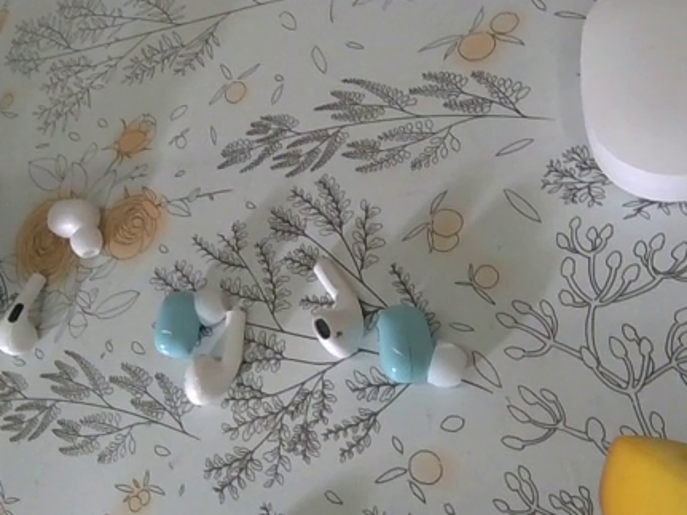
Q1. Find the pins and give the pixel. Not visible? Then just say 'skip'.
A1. skip

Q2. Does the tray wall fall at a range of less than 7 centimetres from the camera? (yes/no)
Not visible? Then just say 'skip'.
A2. skip

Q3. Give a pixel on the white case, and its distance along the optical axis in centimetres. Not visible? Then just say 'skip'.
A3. [681, 78], 15.1 centimetres

